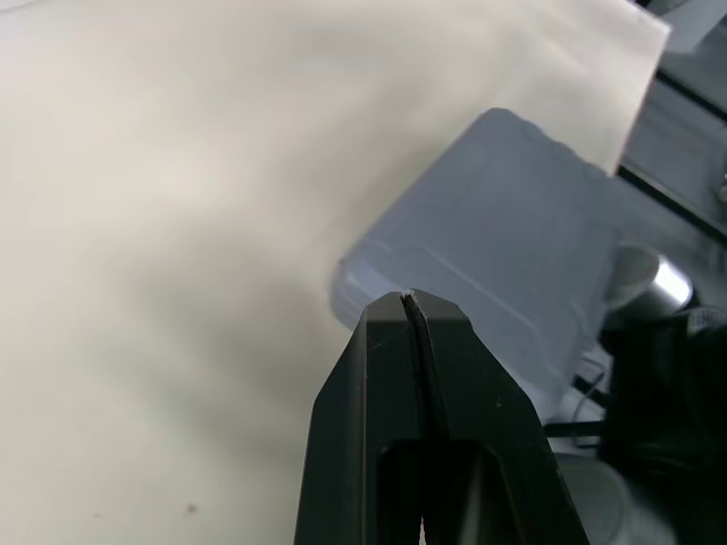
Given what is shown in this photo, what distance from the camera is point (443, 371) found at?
0.063 meters

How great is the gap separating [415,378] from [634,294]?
15.60 inches

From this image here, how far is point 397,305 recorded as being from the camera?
0.264ft

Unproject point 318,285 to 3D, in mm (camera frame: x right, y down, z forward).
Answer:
(-23, 8, 223)

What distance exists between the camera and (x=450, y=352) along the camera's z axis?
66mm

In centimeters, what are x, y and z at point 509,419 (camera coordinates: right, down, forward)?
(1.9, 2.0, 5.8)

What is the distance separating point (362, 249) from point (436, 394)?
0.150 meters

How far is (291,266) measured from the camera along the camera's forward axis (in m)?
0.226

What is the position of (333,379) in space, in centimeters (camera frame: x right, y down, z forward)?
(-0.5, 1.7, 6.7)

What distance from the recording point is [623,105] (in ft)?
1.464

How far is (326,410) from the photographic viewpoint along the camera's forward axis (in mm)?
62

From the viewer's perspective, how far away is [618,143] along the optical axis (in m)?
0.408

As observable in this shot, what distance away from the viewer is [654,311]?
380 mm

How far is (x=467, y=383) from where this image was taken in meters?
0.062
